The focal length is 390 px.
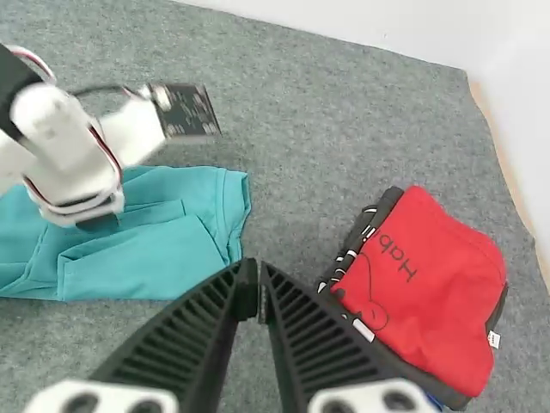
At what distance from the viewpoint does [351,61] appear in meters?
0.548

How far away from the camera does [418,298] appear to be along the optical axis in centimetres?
35.5

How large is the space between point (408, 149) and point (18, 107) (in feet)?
1.453

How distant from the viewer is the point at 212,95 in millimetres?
438

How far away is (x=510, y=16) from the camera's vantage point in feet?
1.796

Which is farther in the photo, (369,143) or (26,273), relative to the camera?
(369,143)

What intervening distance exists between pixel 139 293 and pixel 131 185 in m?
0.094

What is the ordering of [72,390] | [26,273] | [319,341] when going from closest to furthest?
1. [72,390]
2. [319,341]
3. [26,273]

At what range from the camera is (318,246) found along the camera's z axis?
1.299 feet

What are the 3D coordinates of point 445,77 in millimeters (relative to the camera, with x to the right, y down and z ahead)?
(253, -202, 608)

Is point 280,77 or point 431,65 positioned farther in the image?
point 431,65

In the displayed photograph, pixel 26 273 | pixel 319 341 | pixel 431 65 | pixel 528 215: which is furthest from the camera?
pixel 431 65

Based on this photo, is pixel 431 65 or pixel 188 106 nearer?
pixel 188 106

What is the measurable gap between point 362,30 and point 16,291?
0.514 metres

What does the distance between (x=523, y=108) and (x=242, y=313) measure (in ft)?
1.929

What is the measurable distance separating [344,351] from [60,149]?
171mm

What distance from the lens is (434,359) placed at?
0.314 meters

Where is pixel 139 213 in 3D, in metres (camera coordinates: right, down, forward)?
(-0.124, 0.006, 0.333)

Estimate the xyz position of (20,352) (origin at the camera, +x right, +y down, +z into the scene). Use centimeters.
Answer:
(-18.9, 10.4, 27.6)

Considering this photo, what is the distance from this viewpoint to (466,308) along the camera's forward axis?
0.354 m

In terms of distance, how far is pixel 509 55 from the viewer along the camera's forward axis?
1.922 ft

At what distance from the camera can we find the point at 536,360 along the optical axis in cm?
42.6

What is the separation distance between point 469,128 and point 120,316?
520 mm
